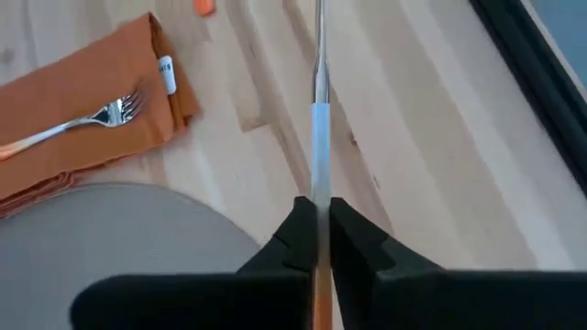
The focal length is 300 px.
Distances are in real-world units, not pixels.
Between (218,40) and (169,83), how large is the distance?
0.220 feet

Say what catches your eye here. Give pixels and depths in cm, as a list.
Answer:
- slim metal utensil [318,110]: 10.5 cm

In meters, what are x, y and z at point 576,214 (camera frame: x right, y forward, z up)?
(0.218, 0.225, -0.040)

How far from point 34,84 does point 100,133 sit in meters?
0.09

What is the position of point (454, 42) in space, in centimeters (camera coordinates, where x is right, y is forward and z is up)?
(14.9, 26.8, 10.9)

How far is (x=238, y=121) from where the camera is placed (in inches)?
10.78

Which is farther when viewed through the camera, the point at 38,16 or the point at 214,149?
the point at 38,16

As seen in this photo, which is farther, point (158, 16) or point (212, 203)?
point (158, 16)

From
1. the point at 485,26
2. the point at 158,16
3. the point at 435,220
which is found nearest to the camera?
the point at 435,220

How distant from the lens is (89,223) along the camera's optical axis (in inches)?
10.40

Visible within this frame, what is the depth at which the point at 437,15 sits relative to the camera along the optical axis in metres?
0.28

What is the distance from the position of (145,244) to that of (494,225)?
0.29 m

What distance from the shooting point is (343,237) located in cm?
7.8

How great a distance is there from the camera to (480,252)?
0.23 metres

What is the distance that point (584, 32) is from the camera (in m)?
0.25

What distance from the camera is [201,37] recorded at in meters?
0.30

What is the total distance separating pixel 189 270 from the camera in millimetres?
246
